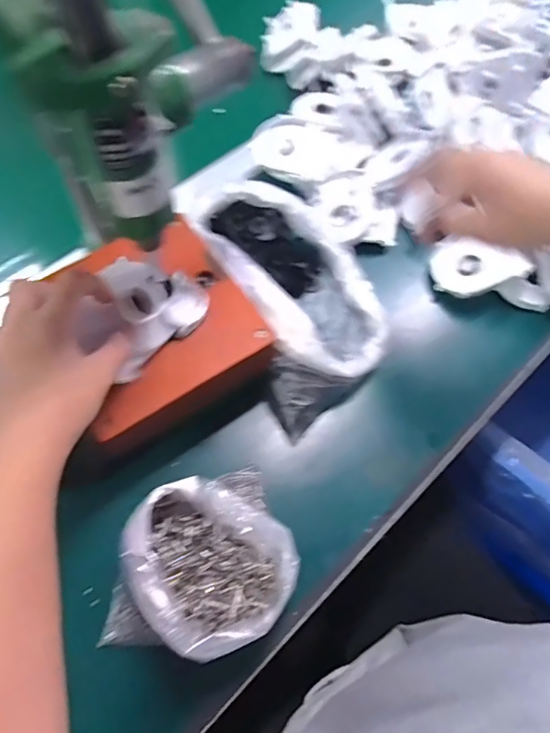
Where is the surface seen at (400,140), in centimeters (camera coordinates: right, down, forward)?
(13.8, -24.9, 53.4)

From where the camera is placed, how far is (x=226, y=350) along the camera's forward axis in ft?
1.232

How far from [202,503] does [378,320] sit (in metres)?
0.235

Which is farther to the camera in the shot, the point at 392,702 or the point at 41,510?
the point at 392,702

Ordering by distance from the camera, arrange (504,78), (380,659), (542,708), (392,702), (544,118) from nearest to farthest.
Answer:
1. (542,708)
2. (392,702)
3. (380,659)
4. (544,118)
5. (504,78)

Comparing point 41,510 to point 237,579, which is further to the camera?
point 237,579

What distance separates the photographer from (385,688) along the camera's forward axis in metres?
0.345

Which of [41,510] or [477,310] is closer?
[41,510]

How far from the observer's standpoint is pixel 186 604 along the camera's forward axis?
0.317 metres

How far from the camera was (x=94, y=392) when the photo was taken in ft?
0.984

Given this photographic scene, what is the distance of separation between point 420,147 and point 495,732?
19.66 inches

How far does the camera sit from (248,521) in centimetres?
33.8

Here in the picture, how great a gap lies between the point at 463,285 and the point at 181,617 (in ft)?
1.222

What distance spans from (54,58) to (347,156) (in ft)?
1.246

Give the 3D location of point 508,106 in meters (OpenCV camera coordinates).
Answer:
(0.260, -0.290, 0.542)

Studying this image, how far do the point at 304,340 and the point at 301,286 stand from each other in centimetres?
9.6

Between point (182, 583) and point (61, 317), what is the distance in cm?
18.9

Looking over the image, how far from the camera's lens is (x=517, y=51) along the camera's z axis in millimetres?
538

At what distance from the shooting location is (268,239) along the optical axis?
1.559 ft

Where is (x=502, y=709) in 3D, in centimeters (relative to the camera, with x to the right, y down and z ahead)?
(11.5, 17.4, 24.7)

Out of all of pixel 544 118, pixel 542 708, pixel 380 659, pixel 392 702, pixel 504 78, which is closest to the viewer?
pixel 542 708

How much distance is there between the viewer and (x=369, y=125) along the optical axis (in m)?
0.525

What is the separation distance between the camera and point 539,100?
540 mm
